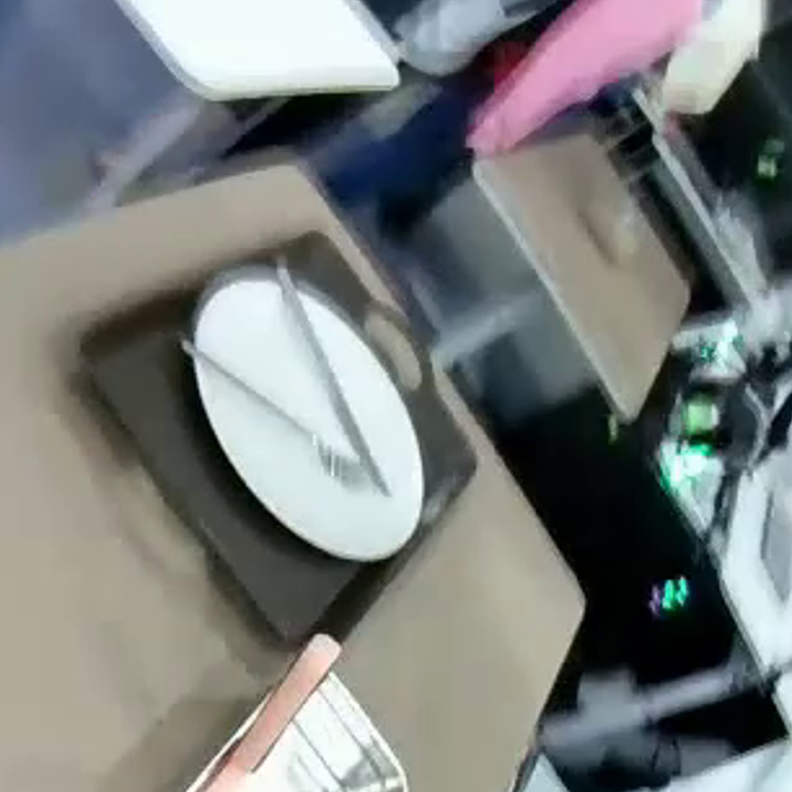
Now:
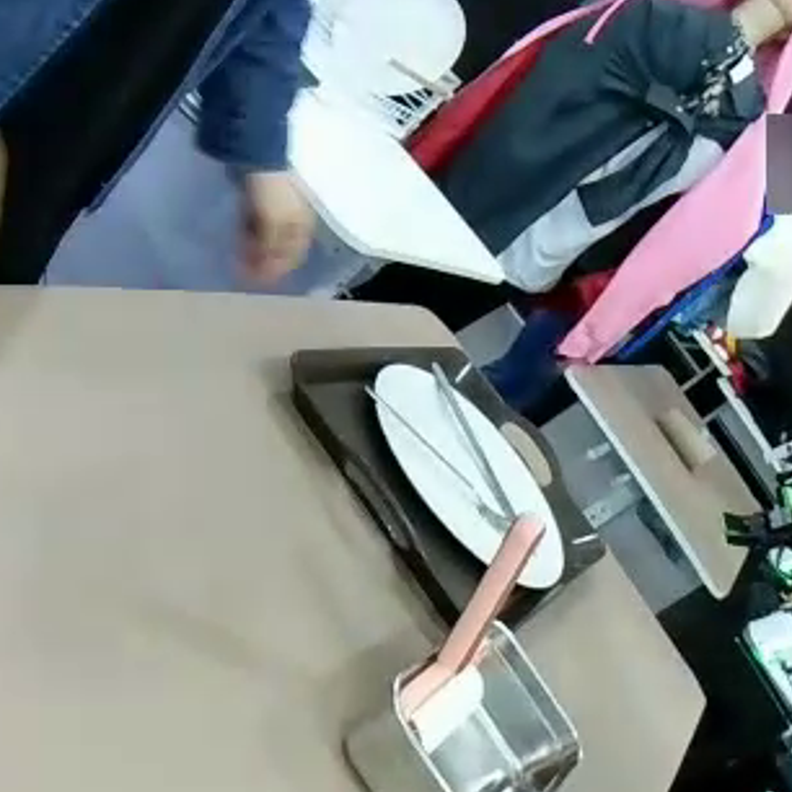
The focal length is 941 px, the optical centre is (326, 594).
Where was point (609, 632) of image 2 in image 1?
[475, 558]
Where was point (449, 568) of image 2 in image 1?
[277, 561]
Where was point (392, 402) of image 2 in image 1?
[213, 349]
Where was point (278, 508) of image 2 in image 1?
[61, 555]
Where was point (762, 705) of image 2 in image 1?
[669, 527]
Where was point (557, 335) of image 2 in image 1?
[466, 126]
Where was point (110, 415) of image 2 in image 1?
out of view
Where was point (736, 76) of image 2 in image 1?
out of view
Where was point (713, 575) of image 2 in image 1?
[625, 389]
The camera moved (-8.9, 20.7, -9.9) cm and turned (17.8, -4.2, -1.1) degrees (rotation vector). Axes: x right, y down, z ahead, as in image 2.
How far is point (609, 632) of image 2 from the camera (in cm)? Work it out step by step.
Match in image 1: (475, 558)
Lens distortion: too large to triangulate
Estimated depth ≈ 95.7 cm
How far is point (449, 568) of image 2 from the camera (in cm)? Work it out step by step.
Match in image 1: (277, 561)
Lens distortion: small
Without the rotation = (277, 561) rotated by (-17.8, 4.2, 1.1) degrees = (344, 860)
Parallax in y = 860 − 568 = 292 px
Pixels from centre = 860 − 594 = 266 px
Depth = (focal length × move down − pixels from centre × move ahead) ÷ parallax = (941 × 20.7 − 266 × (-9.9)) ÷ 292 = (19478.7 − (-2633.4)) ÷ 292 = 22112.1 ÷ 292 = 75.7 cm
